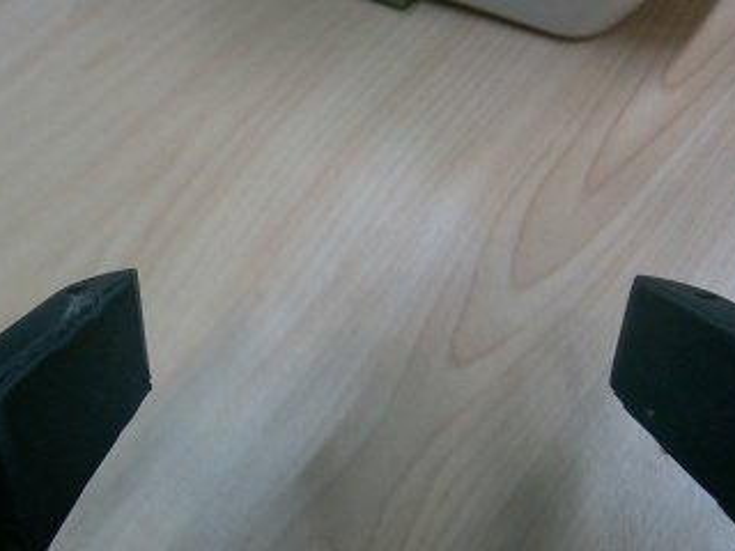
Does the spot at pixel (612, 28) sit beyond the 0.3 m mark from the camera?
No.

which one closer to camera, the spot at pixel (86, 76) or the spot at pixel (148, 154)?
spot at pixel (148, 154)

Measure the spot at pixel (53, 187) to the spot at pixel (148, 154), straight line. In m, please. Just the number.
0.042

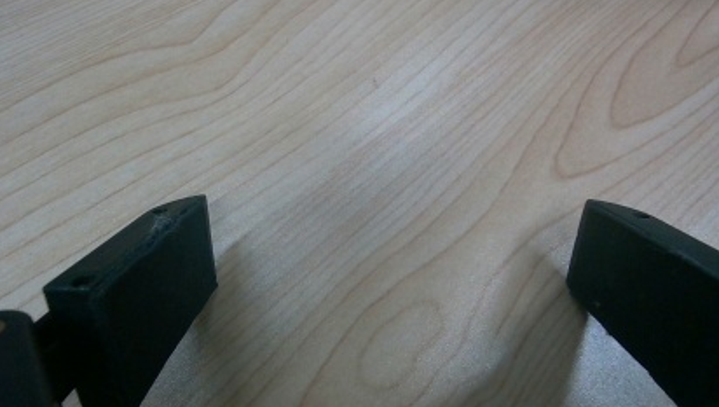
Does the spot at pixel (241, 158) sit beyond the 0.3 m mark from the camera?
No.

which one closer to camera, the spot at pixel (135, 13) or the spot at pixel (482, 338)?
spot at pixel (482, 338)

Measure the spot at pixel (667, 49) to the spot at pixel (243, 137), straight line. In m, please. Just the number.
0.148

